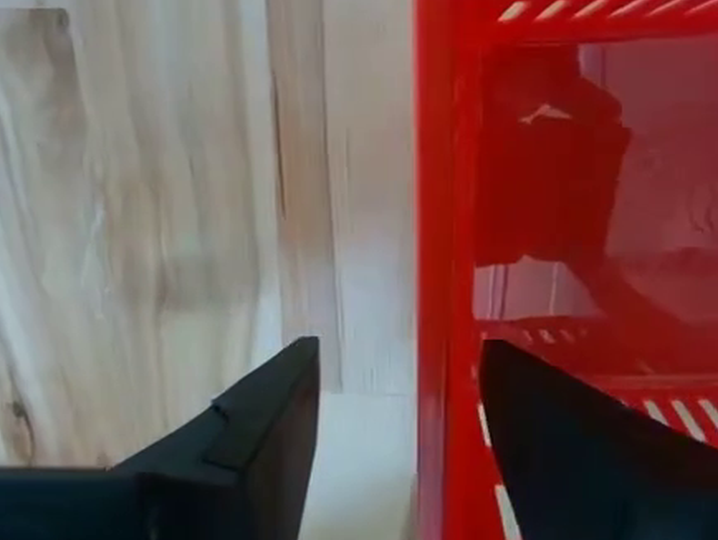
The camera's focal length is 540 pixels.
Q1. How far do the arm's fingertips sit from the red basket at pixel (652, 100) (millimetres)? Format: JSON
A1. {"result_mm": 82}

